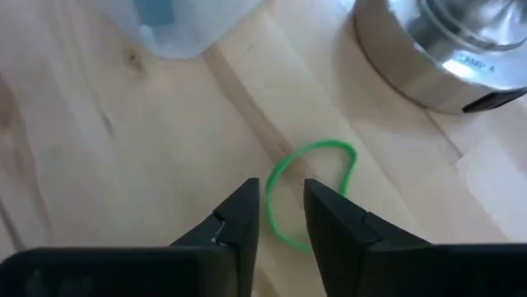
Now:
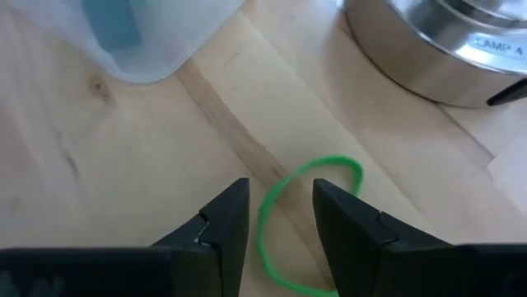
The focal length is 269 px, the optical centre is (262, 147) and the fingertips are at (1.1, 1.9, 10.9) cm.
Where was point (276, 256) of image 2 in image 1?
[280, 219]
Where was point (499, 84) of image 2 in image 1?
[473, 95]
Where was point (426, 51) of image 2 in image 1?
[419, 61]
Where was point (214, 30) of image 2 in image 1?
[236, 22]
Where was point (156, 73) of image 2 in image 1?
[186, 51]
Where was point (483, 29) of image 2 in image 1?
[466, 47]
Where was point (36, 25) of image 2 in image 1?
out of view
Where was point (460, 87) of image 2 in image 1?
[443, 94]
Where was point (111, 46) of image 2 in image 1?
[152, 23]
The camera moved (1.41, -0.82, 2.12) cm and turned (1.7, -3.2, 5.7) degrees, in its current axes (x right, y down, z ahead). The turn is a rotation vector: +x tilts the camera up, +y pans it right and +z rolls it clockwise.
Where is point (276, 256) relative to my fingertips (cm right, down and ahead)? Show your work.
Match in image 1: (280, 219)
Lens distortion: small
Corrected for the turn = (280, 219) rotated by (-1.7, 3.2, -5.7) degrees = (303, 225)
Disparity in y = 225 − 256 = -31 px
Pixels from centre = 225 − 147 = 78 px
Depth = (focal length × move down − pixels from centre × move ahead) ÷ disparity = (269 × (-0.82) − 78 × 2.12) ÷ (-31) = (-220.58 − 165.36) ÷ (-31) = -385.94 ÷ (-31) = 12.4 cm
Right of the camera = (x − centre x) × depth ÷ focal length = (276 − 262) × 12.4 ÷ 269 = 0.6 cm
Down from the camera = (y − centre y) × depth ÷ focal length = (256 − 147) × 12.4 ÷ 269 = 5.0 cm
Offset = (right, down, depth) − fingertips = (0.6, 5.0, 12.4) − (1.1, 1.9, 10.9) = (-0.5, 3.1, 1.5) cm
If I closed now, would that point be between the fingertips? no
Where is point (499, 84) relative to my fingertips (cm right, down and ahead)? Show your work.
Match in image 1: (473, 95)
Lens distortion: small
Corrected for the turn = (473, 95) rotated by (-1.7, 3.2, -5.7) degrees = (491, 79)
Disparity in x = 491 − 499 = -8 px, too small to triangulate
Depth ≈ 12.8 cm
Right of the camera = (x − centre x) × depth ÷ focal length = (499 − 262) × 12.8 ÷ 269 = 11.3 cm
Down from the camera = (y − centre y) × depth ÷ focal length = (84 − 147) × 12.8 ÷ 269 = -3.0 cm
Offset = (right, down, depth) − fingertips = (11.3, -3.0, 12.8) − (1.1, 1.9, 10.9) = (10.2, -4.9, 1.9) cm
If I closed now, would that point be between the fingertips? no
